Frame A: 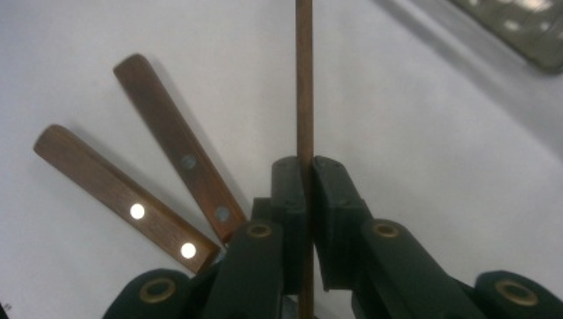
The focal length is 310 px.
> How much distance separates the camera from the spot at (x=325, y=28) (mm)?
About 152 mm.
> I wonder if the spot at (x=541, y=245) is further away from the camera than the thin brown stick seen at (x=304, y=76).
Yes.
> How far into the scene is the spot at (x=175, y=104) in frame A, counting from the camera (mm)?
About 147 mm.
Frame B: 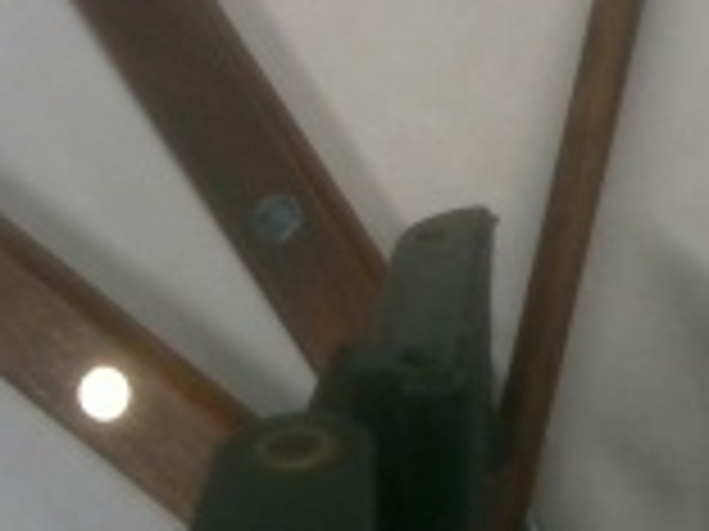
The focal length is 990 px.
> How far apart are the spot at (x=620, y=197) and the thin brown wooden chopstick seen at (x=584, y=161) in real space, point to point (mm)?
About 7 mm.
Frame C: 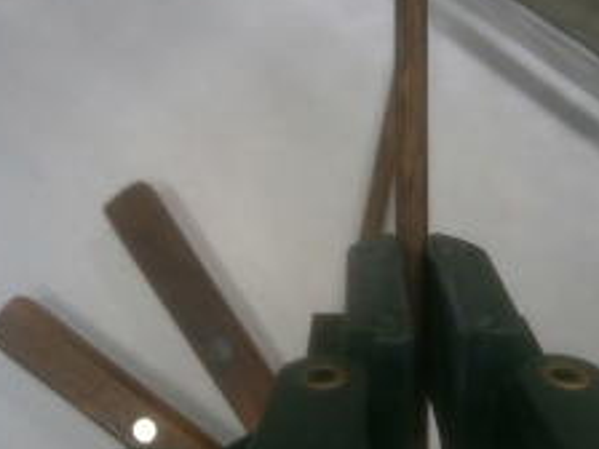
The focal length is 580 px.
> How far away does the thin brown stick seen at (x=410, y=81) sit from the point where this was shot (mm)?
About 91 mm.
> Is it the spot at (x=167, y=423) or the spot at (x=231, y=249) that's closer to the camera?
The spot at (x=167, y=423).
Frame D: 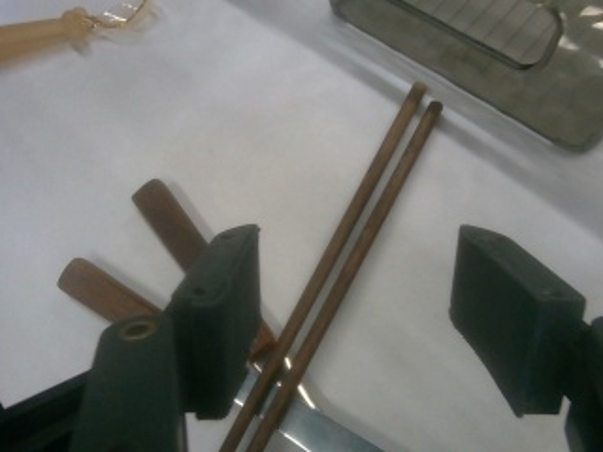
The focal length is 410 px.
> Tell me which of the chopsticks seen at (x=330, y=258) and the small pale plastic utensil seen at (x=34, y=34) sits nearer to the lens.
The chopsticks.
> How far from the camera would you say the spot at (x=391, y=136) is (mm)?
About 190 mm.
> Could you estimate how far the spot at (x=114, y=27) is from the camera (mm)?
About 250 mm.
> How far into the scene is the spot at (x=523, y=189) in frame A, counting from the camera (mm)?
About 130 mm.
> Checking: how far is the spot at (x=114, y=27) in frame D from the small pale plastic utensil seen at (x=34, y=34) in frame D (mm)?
About 45 mm.
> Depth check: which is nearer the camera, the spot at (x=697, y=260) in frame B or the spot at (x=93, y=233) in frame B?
The spot at (x=697, y=260) in frame B.
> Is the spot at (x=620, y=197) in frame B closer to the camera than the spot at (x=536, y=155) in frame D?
Yes.
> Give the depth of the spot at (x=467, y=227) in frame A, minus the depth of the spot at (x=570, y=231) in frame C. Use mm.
-33 mm.
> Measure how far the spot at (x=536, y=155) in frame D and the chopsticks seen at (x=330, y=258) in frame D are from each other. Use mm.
About 102 mm.
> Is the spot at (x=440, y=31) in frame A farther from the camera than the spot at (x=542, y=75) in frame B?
Yes.
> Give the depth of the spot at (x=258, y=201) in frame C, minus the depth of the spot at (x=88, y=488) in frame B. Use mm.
51 mm.
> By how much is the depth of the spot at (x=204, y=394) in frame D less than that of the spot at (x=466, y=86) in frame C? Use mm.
111 mm.
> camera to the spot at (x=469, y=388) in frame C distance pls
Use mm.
About 68 mm.
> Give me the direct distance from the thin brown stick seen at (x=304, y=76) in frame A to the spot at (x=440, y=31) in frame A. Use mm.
About 97 mm.
